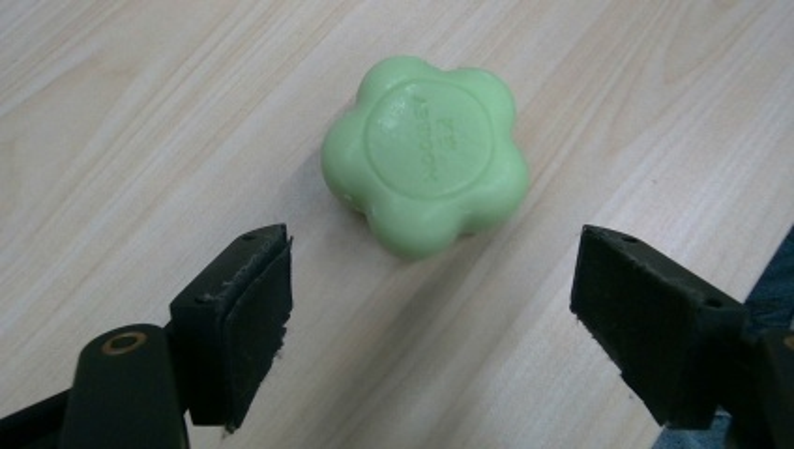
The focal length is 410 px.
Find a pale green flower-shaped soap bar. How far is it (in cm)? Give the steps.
Pixel: (426, 165)
Edge pixels: (363, 83), (501, 221)
Apparent span = sqrt((501 - 363)**2 + (221 - 83)**2) = 195 px
Real span ~ 6.0 cm
Distance = focal length * real span / apparent span = 410 * 6.0 / 195 = 12.6 cm
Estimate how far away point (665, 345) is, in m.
0.07
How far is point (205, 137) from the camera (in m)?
0.16
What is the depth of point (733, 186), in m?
0.16
